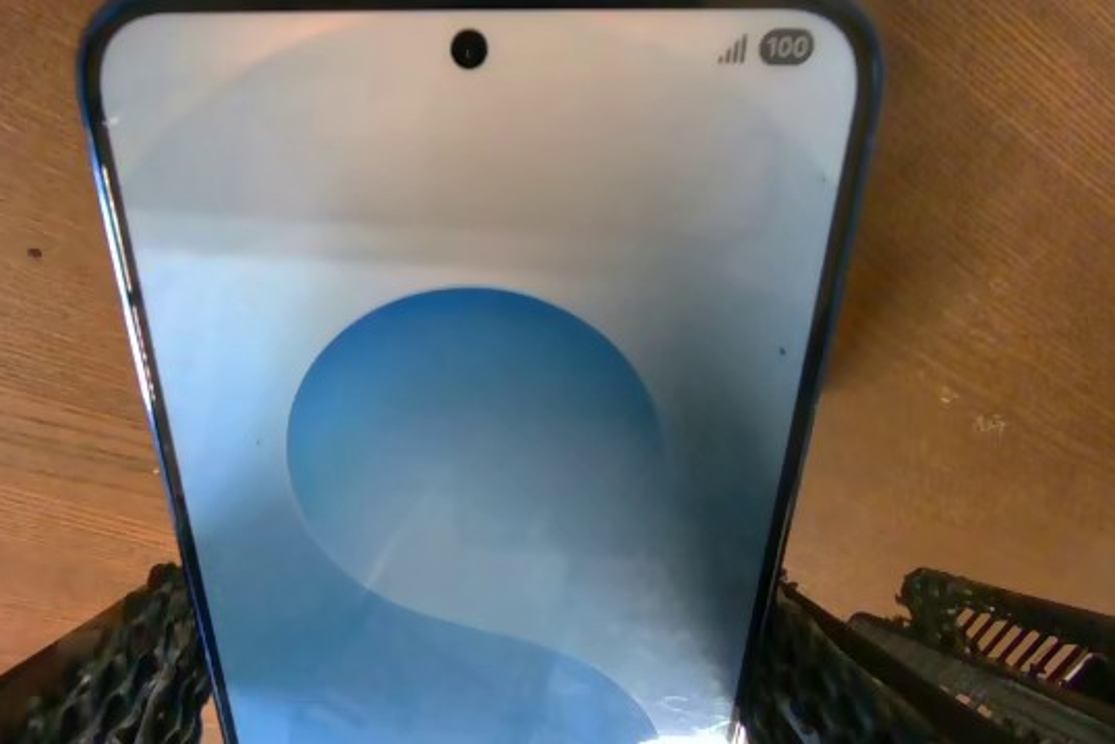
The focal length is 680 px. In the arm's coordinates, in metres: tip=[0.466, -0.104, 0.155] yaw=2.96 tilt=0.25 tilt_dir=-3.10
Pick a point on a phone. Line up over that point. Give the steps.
Phone: pixel (479, 216)
Spot straight below the gripper: (485, 612)
Gap right in the image: about -0.002 m
Gap up in the image: about 0.057 m
Image right, in the arm's axes = (cos(yaw), sin(yaw)) = (cos(2.96), sin(2.96)) = (-0.984, 0.181)
Image up, in the arm's axes = (-sin(yaw), cos(yaw)) = (-0.181, -0.984)
Move = gap right * image right + gap up * image up = -0.002 * (-0.984, 0.181) + 0.057 * (-0.181, -0.984) = (-0.008, -0.056) m
Target = tip + move = (0.466, -0.104) + (-0.008, -0.056) = (0.458, -0.160) m
Distance to move = sqrt((-0.008)^2 + (-0.056)^2) = 0.057 m
Lined up before moving (within 0.02 m)? 0.057 >= 0.02, so no
